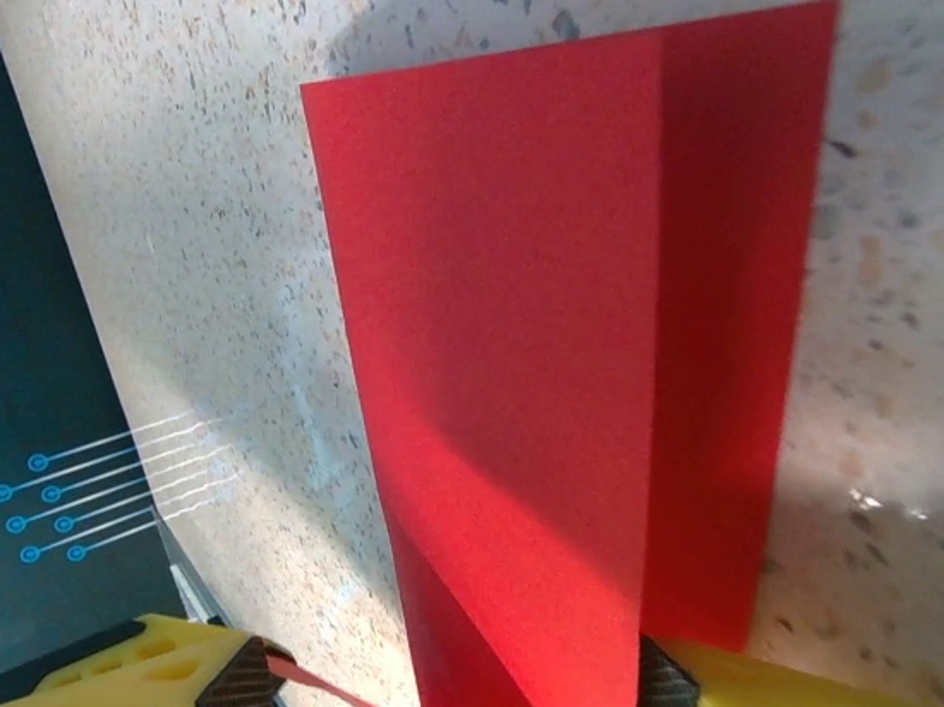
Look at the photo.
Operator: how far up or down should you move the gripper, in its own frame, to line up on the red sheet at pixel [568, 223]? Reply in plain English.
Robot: Go 58 mm up.
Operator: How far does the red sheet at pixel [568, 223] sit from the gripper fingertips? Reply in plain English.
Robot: Roughly 61 mm.
